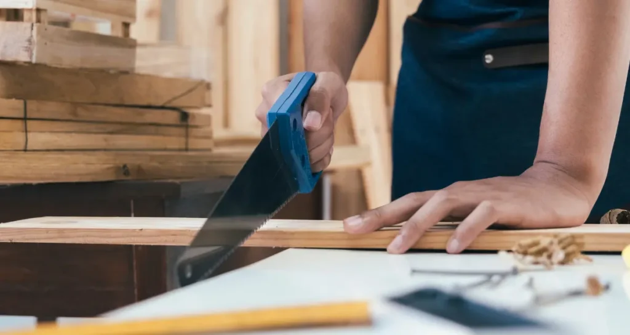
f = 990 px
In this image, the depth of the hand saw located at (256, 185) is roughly 1.28 meters.
